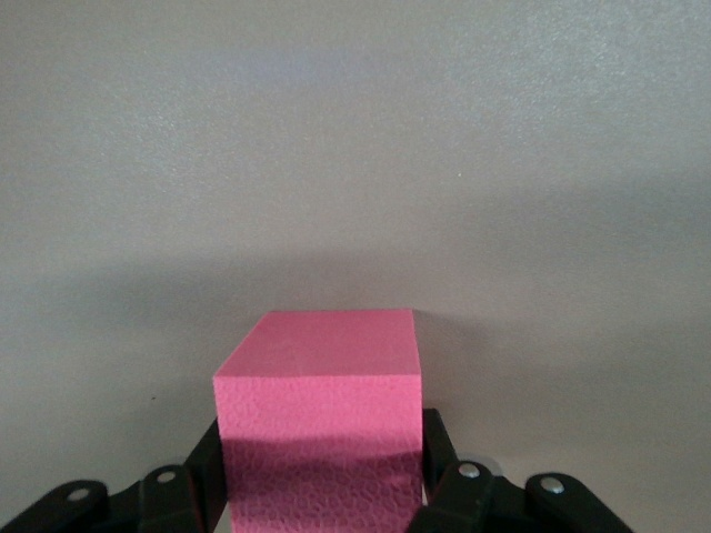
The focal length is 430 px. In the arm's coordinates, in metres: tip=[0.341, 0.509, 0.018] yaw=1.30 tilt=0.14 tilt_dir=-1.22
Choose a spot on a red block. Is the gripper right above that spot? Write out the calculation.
Red block: at (320, 439)
Going straight down, the gripper lands at: (329, 424)
Offset right in the image ≈ 0.003 m
Offset up in the image ≈ 0.018 m (measured in the arm's xy plane; from this camera angle, the point appears below the landing spot)
Image right, in the arm's axes = (cos(yaw), sin(yaw)) = (cos(1.30), sin(1.30)) = (0.267, 0.964)
Image up, in the arm's axes = (-sin(yaw), cos(yaw)) = (-0.964, 0.267)
Move = offset right × image right + offset up × image up = 0.003 × (0.267, 0.964) + 0.018 × (-0.964, 0.267) = (-0.017, 0.008) m
Goal = tip + move = (0.341, 0.509) + (-0.017, 0.008) = (0.324, 0.517) m
Length of the move = √((-0.017)² + 0.008²) = 0.019 m
Lined up (within 0.02 m)? 0.019 < 0.02, so yes
